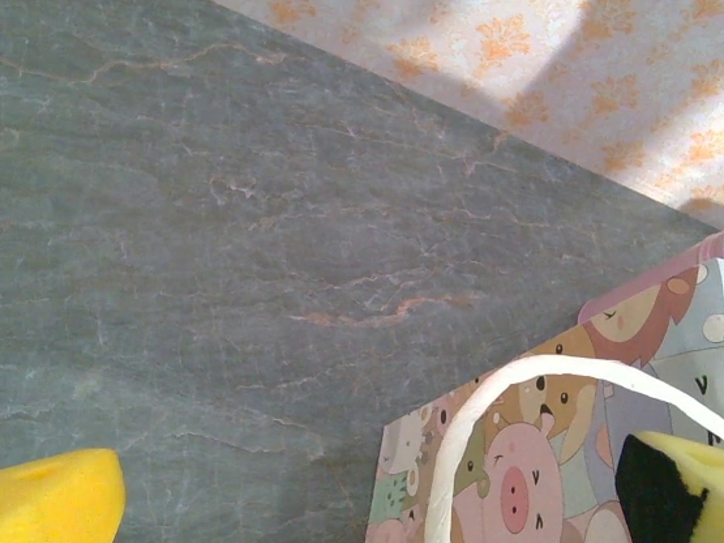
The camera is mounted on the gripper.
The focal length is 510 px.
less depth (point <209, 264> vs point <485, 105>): Point <209, 264>.
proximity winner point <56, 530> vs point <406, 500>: Point <56, 530>.
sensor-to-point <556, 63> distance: 531 millimetres.
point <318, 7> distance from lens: 514 millimetres.
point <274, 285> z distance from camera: 403 millimetres.
